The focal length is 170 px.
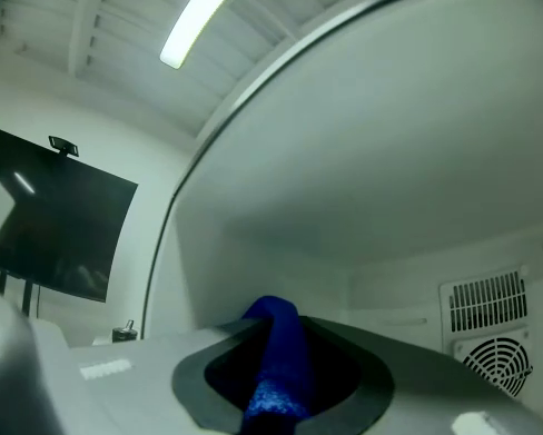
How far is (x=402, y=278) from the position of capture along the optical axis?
150 millimetres

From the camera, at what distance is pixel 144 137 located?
1458 mm

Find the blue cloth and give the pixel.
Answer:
(276, 366)

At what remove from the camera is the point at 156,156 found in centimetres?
151.5

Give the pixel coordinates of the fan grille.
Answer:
(502,366)

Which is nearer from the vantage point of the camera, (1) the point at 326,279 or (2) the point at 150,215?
(1) the point at 326,279

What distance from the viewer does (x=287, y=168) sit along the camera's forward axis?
0.220ft

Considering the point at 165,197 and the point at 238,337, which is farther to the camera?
the point at 165,197

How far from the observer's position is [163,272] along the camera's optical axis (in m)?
0.084

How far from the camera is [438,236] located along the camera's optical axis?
106mm

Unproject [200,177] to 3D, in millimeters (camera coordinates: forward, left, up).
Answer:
(77, 33, 19)

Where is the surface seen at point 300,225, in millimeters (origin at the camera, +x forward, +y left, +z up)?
(105, -19, -5)

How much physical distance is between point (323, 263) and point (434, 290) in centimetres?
12.8

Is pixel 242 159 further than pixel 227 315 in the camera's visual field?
No

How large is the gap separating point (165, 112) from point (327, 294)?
2.420m

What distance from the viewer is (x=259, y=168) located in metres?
0.069

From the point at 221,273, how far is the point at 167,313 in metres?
0.041

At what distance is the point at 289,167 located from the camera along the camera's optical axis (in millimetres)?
67

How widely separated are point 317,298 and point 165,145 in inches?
81.40
